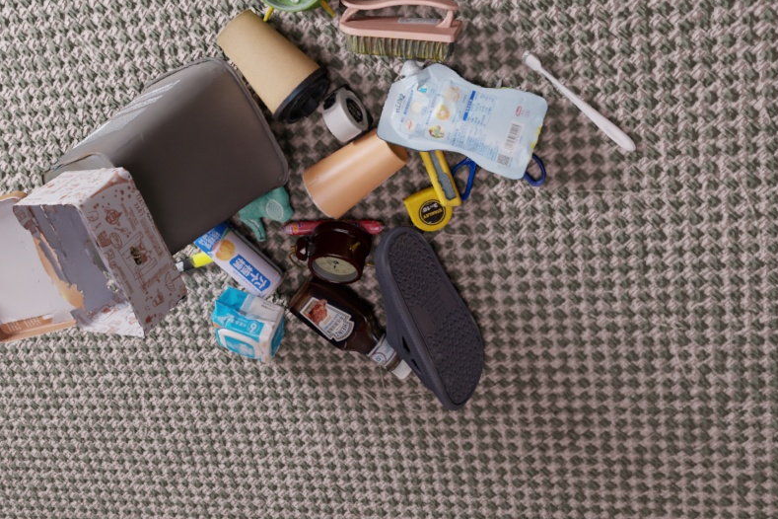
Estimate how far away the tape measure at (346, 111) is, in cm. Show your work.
Opposite edges: (330, 93), (359, 136)
Actual size across the view ≈ 6.5 cm
Size in pixels = √((359 - 330)² + (136 - 93)²) = 52 px
Focal length ≈ 900 px
Distance from the camera = focal length · actual size / size in pixels = 900 · 6.5 / 52 = 112.5 cm
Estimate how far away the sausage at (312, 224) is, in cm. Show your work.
Opposite edges: (282, 228), (384, 226)
Actual size across the view ≈ 13.9 cm
Size in pixels = √((384 - 282)² + (228 - 226)²) = 102 px
Distance from the camera = focal length · actual size / size in pixels = 900 · 13.9 / 102 = 122.6 cm
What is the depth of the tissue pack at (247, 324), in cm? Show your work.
Opposite edges: (211, 312), (282, 339)
Actual size across the view ≈ 10.6 cm
Size in pixels = √((282 - 211)² + (339 - 312)²) = 76 px
Distance from the camera = focal length · actual size / size in pixels = 900 · 10.6 / 76 = 125.5 cm
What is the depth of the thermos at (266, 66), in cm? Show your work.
Opposite edges: (221, 30), (317, 107)
Actual size across the view ≈ 15.3 cm
Size in pixels = √((317 - 221)² + (107 - 30)²) = 123 px
Distance from the camera = focal length · actual size / size in pixels = 900 · 15.3 / 123 = 112.0 cm
